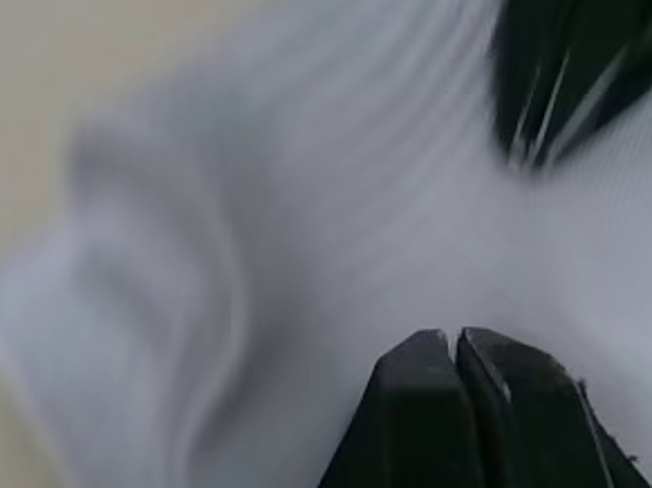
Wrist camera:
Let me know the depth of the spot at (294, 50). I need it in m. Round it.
0.12 m
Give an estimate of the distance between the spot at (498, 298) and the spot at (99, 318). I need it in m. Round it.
0.05 m
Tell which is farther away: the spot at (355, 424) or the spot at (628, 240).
the spot at (628, 240)
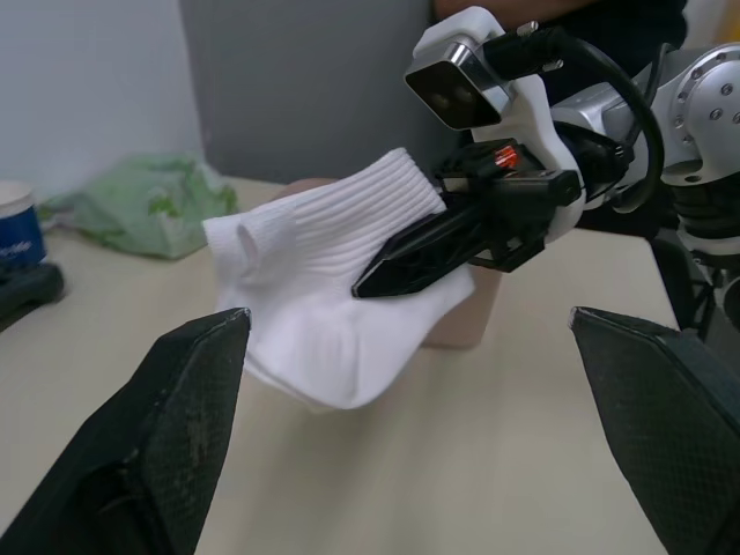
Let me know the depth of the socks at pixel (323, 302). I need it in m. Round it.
0.20 m
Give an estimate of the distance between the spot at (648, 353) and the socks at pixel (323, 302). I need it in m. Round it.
0.14 m
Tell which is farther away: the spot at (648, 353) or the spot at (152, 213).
the spot at (152, 213)
